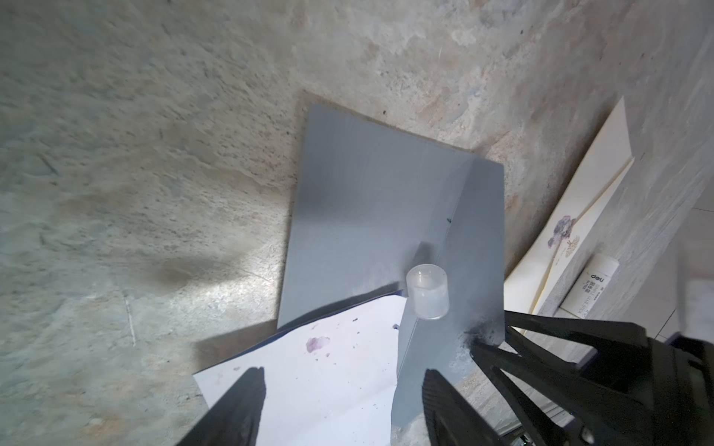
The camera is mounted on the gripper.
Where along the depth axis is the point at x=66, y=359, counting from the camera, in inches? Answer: 4.0 inches
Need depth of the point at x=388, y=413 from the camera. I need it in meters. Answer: 0.225 meters
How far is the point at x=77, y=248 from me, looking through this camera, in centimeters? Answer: 9.0 centimeters
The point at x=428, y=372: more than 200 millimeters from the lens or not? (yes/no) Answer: No
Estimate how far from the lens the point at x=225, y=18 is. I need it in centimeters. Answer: 8.6 centimeters
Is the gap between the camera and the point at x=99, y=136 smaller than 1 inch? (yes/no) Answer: No
